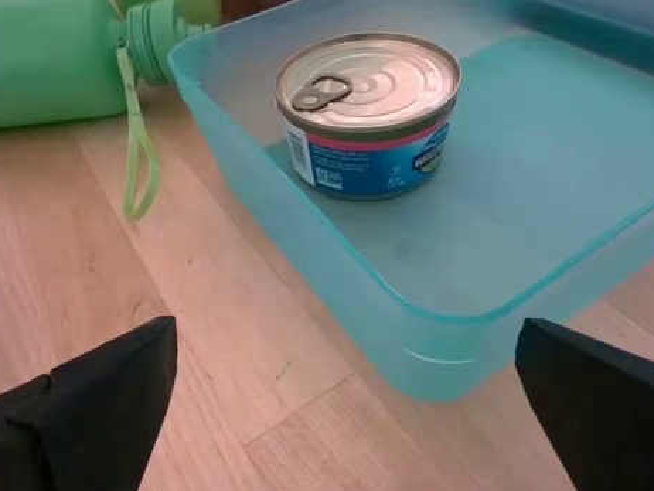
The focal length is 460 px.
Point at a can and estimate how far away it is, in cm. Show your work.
Position in the image: (370, 111)
Edge pixels: (282, 116), (449, 116)
Size in the image = 449 - 282 = 167 px
Real size ≈ 7.3 cm
Depth = focal length * real size / size in the image = 460 * 7.3 / 167 = 20.1 cm
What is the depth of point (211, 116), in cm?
18.7
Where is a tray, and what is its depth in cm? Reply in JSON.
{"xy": [525, 256], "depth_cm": 19.1}
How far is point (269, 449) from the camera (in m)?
0.153
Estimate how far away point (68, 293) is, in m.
0.208
